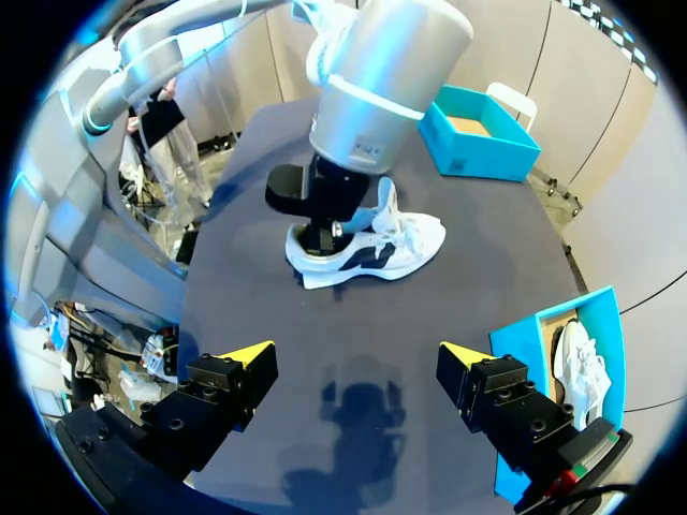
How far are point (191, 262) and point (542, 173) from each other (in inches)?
106.73

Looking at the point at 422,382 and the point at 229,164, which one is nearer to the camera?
the point at 422,382

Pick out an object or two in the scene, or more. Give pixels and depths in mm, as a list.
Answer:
- shoe (370, 248): 352 mm

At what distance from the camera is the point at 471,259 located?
43.2cm

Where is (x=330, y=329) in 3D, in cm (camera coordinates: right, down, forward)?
(-4.8, 11.5, 38.0)

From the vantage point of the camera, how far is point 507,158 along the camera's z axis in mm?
463

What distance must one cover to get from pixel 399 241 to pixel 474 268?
18.4 centimetres

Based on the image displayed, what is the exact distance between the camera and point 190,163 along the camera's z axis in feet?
3.844

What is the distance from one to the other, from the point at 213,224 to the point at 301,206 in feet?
1.293

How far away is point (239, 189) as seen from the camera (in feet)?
1.770

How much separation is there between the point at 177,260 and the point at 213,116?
1773 mm

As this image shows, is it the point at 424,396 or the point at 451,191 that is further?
the point at 451,191

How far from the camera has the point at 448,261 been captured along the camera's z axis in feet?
1.415

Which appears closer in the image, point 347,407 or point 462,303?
point 347,407

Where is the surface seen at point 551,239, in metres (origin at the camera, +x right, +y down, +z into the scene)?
(0.532, -0.067, 0.451)

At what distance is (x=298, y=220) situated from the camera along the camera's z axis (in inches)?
18.96

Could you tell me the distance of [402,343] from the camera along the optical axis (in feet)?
1.201

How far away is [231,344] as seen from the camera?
1.198 feet
